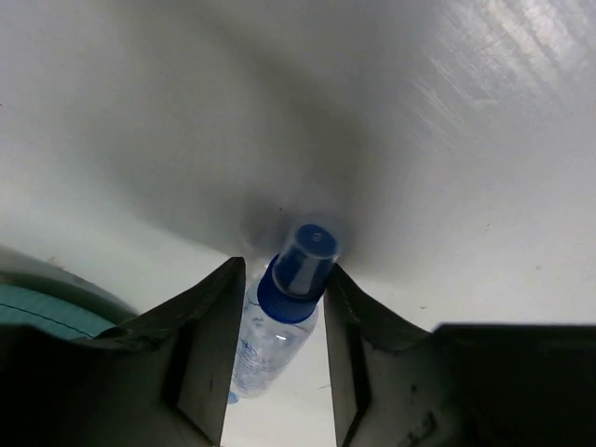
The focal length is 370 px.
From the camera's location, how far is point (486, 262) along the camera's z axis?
0.131 m

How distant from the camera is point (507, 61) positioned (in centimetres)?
8.1

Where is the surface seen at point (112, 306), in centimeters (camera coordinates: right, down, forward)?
(-11.0, 4.8, 21.6)

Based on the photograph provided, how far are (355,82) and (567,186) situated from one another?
0.221 ft

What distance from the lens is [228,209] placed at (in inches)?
5.27

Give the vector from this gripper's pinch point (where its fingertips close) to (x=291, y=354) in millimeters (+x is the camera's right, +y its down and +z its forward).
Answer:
(3, 41, 17)

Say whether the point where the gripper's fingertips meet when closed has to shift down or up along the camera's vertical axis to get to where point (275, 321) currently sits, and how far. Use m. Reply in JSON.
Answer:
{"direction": "down", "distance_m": 0.021}

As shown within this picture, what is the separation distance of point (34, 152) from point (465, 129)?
141 millimetres

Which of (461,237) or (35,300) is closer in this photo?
(461,237)

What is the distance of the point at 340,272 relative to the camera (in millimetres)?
125

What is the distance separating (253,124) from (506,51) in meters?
0.064

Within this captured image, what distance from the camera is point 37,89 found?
0.108 metres

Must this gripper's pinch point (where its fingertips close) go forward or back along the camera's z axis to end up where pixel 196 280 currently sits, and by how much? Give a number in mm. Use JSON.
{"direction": "forward", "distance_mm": 27}

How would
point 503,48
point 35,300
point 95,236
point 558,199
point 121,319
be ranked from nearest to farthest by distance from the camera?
point 503,48
point 558,199
point 95,236
point 35,300
point 121,319

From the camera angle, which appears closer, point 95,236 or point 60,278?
point 95,236

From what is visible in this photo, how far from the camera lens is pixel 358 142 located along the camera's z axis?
103 millimetres

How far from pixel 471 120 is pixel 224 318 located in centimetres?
8.7

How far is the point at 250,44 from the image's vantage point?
0.088 m

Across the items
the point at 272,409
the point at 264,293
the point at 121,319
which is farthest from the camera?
the point at 272,409

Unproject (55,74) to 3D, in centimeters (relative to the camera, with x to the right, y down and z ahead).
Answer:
(-6.9, -4.4, 10.3)

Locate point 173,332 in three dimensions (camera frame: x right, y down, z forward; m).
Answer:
(-0.025, 0.021, 0.073)

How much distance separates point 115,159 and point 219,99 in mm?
49

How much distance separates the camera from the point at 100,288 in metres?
0.202

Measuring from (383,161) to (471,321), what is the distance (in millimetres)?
97

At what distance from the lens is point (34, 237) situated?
0.566 feet

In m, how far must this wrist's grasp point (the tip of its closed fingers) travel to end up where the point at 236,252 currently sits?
0.021

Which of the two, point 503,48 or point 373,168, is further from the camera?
point 373,168
